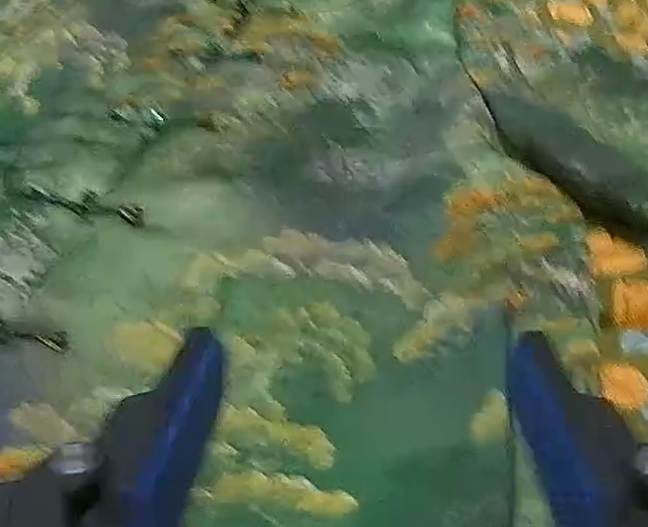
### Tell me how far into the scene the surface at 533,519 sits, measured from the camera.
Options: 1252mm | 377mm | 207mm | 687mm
207mm

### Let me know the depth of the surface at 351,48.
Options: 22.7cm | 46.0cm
46.0cm

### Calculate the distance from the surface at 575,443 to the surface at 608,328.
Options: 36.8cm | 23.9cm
23.9cm

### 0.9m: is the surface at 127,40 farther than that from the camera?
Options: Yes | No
No

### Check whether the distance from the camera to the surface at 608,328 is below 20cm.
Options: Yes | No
No

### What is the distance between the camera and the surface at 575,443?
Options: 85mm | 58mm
85mm

